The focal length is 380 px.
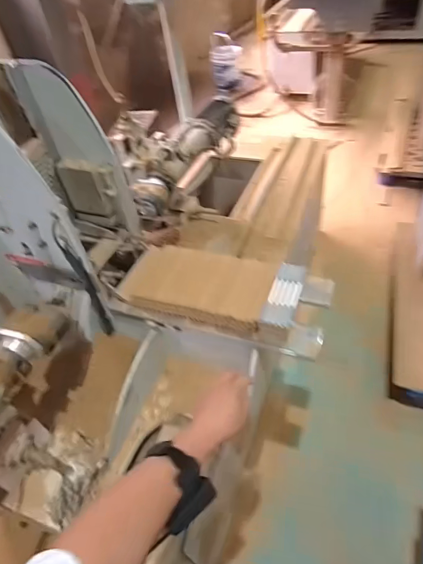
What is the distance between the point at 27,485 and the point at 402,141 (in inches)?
103.39

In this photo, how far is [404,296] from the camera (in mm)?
1598

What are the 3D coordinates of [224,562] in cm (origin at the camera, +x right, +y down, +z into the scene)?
(4.3, 83.1, 117.7)

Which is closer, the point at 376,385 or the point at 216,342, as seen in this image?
the point at 216,342

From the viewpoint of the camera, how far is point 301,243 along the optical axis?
1.99m

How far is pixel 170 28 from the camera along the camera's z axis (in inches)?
60.44

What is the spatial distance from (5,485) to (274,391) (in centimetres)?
88.8

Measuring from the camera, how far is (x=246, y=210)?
4.745ft

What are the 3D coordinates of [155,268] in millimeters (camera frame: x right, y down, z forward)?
(-130, -34, 915)

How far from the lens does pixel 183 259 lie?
924mm

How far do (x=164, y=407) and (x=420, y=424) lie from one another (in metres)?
0.85

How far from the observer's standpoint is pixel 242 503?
127.2cm

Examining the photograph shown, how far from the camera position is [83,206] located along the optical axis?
3.068ft

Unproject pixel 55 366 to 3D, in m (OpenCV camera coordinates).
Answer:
(-0.373, 0.201, 0.965)

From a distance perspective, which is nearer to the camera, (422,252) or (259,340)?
(259,340)

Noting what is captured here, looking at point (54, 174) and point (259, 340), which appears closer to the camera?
point (259, 340)

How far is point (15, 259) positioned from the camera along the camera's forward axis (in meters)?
0.92

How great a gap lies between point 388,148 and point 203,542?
8.189ft

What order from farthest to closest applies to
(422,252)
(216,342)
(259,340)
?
(422,252)
(216,342)
(259,340)

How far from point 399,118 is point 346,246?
115.4cm

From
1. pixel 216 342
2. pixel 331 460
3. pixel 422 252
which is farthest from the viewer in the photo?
pixel 422 252

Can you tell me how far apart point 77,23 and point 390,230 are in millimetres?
2173

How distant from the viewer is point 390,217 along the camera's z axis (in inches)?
82.08
